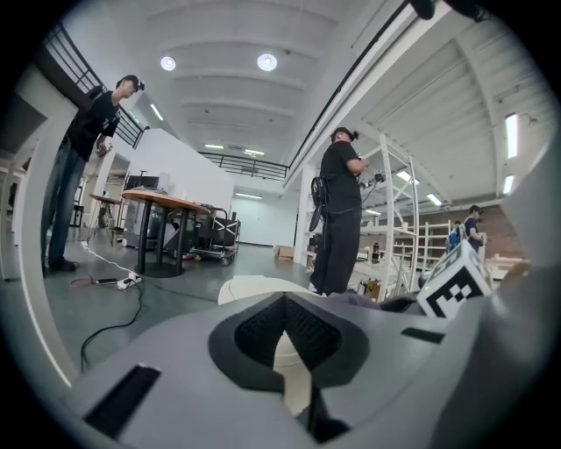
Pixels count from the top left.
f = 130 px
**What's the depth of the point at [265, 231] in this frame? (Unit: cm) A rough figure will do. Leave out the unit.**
611

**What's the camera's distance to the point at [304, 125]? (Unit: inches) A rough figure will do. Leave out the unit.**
192

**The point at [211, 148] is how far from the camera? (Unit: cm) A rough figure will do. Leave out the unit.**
684

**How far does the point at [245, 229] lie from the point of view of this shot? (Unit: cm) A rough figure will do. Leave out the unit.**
593

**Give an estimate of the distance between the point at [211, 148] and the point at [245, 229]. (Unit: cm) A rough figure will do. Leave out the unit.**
562

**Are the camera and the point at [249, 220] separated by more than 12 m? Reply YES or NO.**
NO.

